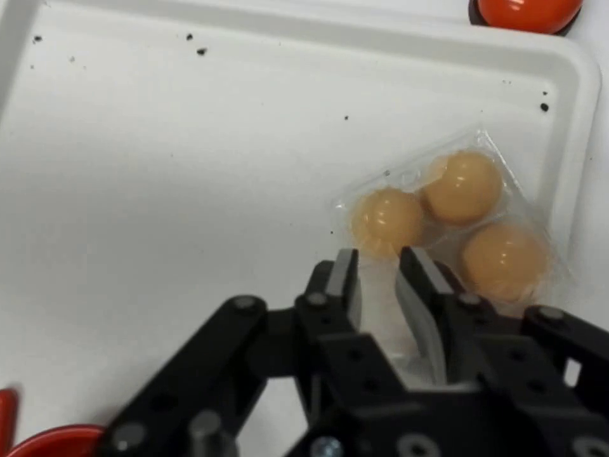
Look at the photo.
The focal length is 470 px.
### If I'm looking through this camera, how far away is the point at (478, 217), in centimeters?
~27.2 centimeters.

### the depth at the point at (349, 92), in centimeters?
~33.7 centimeters.

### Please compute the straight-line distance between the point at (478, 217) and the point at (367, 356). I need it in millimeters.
~200 millimeters.

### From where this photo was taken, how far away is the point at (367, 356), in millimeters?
~95 millimeters.

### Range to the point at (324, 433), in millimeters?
~80 millimeters.

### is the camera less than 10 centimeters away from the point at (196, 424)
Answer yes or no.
Yes.

